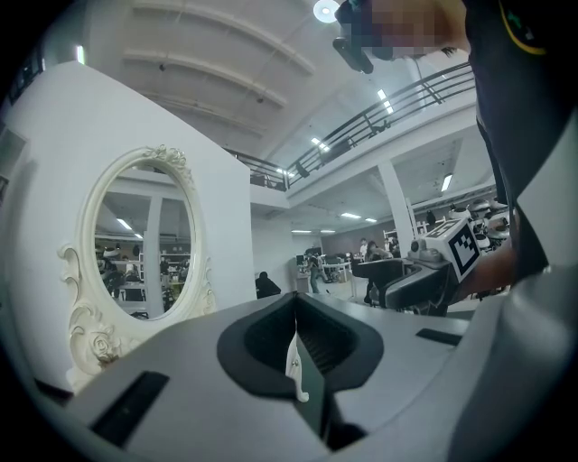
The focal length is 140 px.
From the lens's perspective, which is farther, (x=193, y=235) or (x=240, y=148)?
(x=240, y=148)

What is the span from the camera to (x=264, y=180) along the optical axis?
360.1 cm

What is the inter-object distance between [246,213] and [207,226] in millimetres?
383

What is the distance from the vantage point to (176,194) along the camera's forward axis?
0.54 meters

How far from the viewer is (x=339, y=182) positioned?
2.77 m

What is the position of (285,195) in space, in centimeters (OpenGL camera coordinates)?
(-12.4, 95.3, -382.8)

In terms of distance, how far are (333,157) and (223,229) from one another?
10.038ft

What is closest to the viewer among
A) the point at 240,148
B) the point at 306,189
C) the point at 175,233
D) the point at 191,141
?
the point at 175,233

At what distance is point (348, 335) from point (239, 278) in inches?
42.86

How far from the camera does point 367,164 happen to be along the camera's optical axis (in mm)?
2211

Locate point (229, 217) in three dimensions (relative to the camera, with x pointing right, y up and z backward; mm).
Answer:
(-484, 86, -1042)

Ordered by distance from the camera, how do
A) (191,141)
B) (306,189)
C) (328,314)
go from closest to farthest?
(328,314) < (191,141) < (306,189)

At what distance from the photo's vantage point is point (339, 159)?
2.67 meters

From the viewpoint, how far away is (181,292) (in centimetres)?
47.6

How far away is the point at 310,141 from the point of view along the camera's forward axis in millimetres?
3598

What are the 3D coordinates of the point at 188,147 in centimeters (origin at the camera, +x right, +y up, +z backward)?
(-81.8, 65.4, -85.1)

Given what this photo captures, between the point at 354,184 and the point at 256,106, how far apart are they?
391.8cm

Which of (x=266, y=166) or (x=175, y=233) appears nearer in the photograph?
(x=175, y=233)

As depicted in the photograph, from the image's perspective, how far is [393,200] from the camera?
5.867 feet

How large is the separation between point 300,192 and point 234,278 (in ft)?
10.04

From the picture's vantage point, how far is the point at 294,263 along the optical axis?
481.0cm

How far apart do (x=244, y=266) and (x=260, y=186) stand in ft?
8.53

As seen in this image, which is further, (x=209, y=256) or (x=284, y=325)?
(x=209, y=256)
